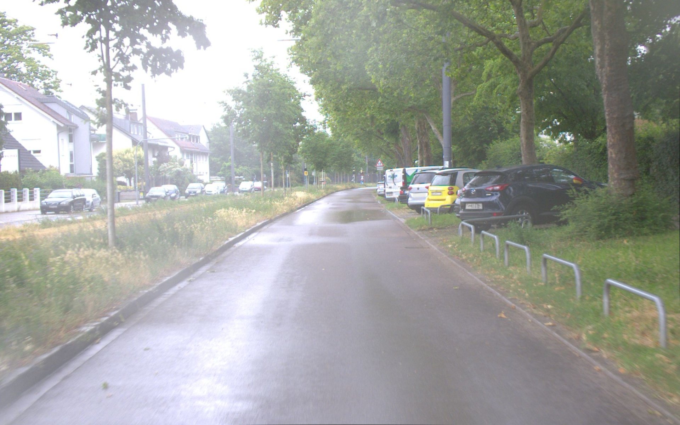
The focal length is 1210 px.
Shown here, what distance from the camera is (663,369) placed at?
8.79 meters

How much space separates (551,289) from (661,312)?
119 inches

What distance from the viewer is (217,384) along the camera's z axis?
8.57 m

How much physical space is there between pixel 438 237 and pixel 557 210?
285 centimetres

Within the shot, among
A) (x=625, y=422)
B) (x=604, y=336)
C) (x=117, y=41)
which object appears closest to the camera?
(x=625, y=422)

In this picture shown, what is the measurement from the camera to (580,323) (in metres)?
11.4

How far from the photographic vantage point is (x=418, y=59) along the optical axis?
3840 centimetres

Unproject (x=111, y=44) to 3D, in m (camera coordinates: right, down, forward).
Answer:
(-3.26, -2.34, 17.45)

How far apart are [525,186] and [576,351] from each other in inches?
662

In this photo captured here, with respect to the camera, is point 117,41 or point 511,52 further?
point 511,52

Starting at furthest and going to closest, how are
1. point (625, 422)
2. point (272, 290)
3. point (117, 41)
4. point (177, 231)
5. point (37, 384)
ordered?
point (177, 231)
point (117, 41)
point (272, 290)
point (37, 384)
point (625, 422)

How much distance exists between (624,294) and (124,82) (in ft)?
27.4

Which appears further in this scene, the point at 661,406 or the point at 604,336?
the point at 604,336

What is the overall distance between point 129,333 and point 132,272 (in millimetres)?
3703

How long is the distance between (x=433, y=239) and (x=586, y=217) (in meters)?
3.76

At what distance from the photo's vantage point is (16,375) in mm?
8175

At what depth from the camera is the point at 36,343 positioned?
865 centimetres

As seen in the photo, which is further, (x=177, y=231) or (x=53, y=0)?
(x=177, y=231)

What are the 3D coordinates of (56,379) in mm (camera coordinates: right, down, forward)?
(-2089, 1259, 8997)

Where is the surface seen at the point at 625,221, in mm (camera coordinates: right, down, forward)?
(5428, 254, 22873)

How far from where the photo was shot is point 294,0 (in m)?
34.9

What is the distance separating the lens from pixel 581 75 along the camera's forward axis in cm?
4171

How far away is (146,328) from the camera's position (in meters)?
11.4
